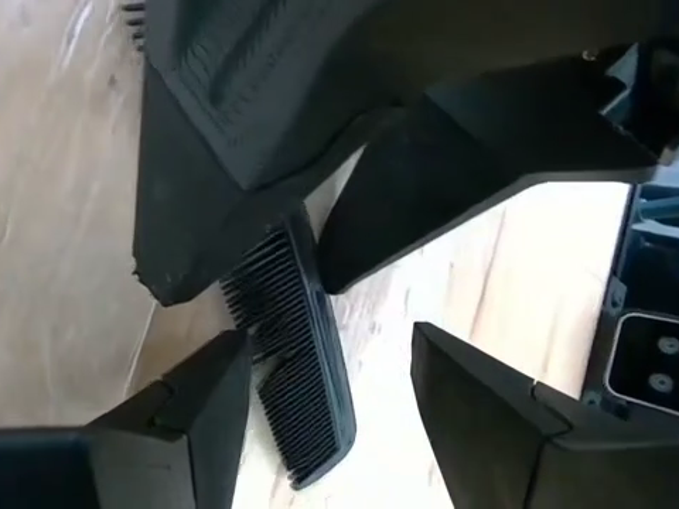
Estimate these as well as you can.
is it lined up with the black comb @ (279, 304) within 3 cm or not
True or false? true
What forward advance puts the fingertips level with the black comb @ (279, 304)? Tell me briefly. Around 0.6 cm to go.
